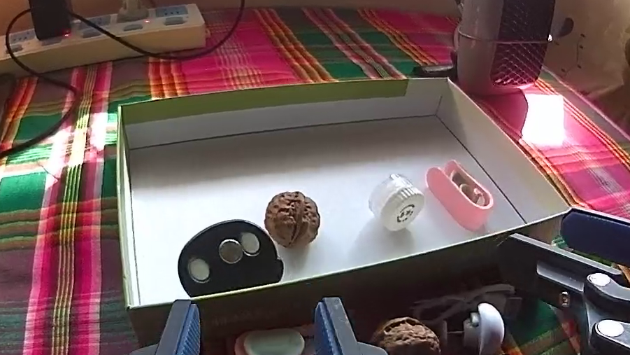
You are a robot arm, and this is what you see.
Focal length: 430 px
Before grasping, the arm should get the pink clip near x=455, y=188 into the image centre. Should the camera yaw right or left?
right

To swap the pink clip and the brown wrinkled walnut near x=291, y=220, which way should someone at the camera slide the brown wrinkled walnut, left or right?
right

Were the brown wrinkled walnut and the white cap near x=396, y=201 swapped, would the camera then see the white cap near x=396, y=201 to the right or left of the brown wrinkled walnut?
left

